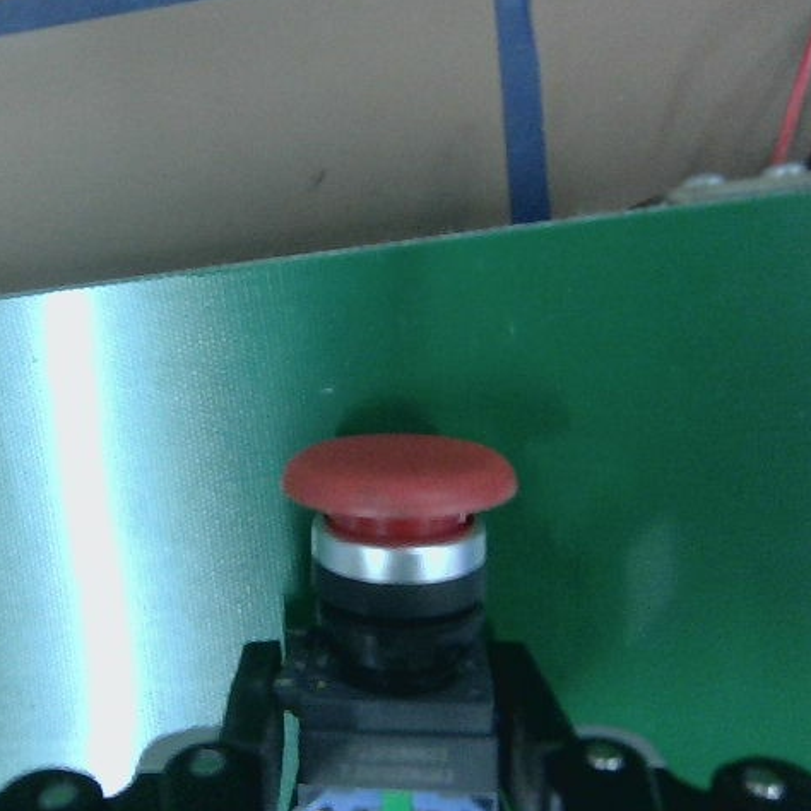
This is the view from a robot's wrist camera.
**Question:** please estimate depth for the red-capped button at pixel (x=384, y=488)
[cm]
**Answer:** 12.9

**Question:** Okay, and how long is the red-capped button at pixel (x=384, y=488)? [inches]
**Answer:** 1.6

